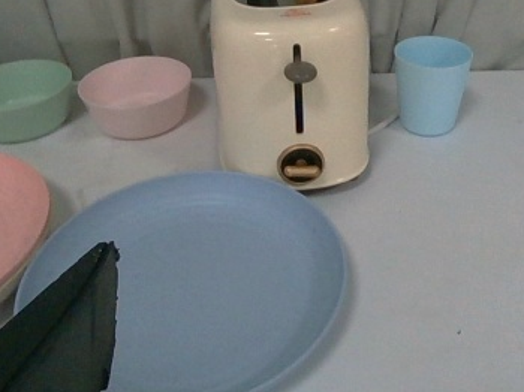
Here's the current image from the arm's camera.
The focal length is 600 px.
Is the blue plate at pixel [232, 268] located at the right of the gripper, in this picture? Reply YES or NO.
NO.
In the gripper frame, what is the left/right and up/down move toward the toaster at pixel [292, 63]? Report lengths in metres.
0.006 metres left, then 0.124 metres down.
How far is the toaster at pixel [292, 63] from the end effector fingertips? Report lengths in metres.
0.353 metres.
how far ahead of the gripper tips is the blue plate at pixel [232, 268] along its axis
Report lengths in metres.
0.253 metres.
